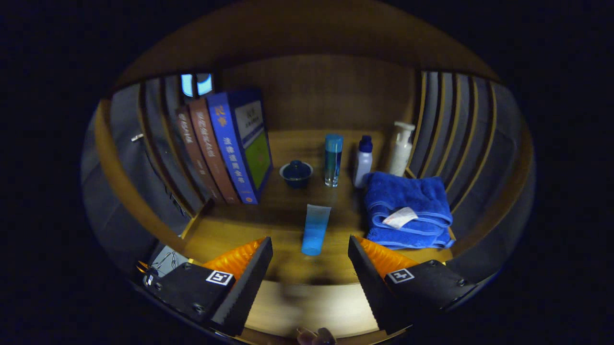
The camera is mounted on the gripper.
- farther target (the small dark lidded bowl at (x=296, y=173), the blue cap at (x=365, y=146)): small dark lidded bowl
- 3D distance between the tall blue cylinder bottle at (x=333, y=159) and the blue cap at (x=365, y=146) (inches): 3.2
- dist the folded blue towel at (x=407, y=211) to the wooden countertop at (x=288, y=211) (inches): 9.6
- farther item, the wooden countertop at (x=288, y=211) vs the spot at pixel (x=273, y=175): spot at pixel (x=273, y=175)
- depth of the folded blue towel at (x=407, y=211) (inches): 9.1
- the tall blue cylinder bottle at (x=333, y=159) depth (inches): 13.9
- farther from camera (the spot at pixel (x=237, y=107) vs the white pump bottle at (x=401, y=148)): white pump bottle at (x=401, y=148)
